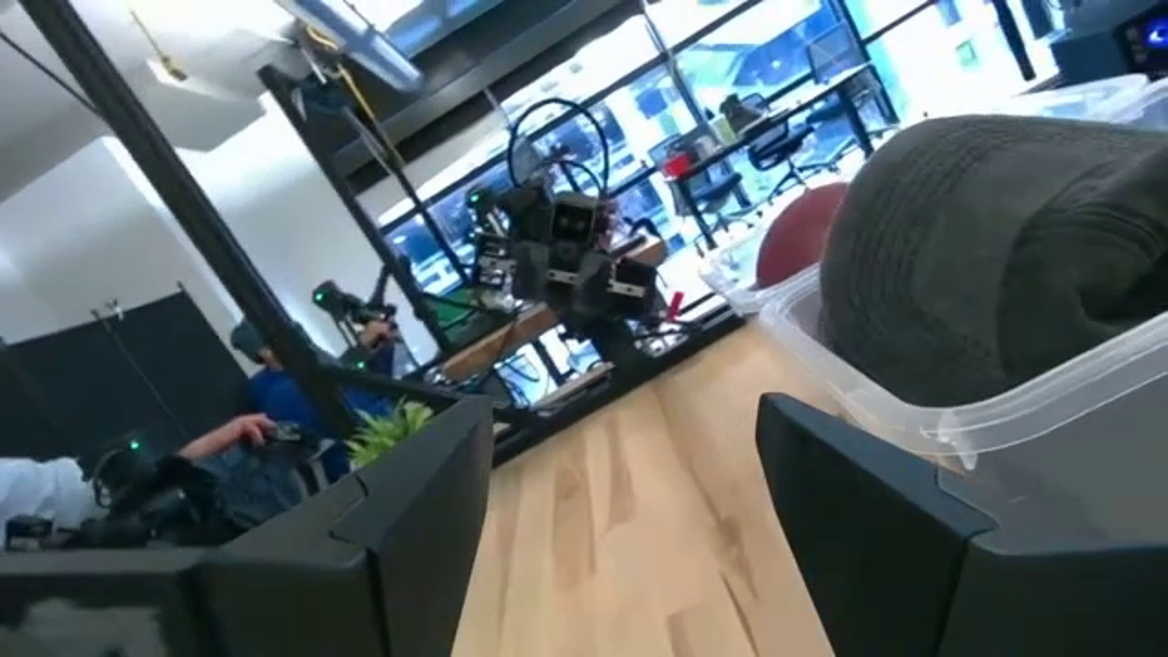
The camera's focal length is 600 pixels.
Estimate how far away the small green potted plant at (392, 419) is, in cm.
62.3
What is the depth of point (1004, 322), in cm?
22.8
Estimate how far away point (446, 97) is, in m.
4.43
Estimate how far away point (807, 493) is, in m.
0.09
